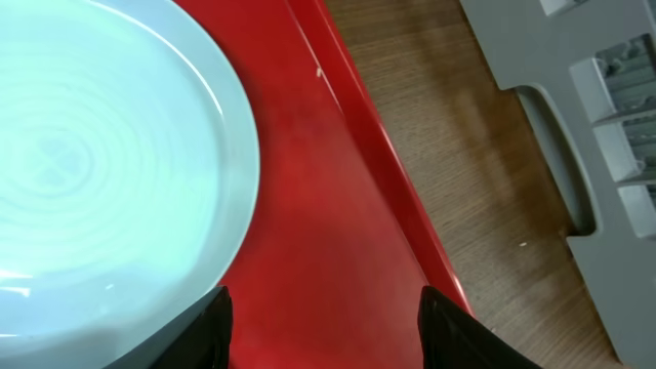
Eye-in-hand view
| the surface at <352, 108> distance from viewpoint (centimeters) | 21.8 |
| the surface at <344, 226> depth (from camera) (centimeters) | 21.6 |
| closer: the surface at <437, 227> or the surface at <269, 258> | surface at <269, 258> |
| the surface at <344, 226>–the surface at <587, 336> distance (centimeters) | 28.5 |
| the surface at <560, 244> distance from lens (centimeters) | 31.0 |
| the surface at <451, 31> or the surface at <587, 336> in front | surface at <451, 31> |
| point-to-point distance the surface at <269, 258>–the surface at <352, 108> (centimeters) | 10.8 |
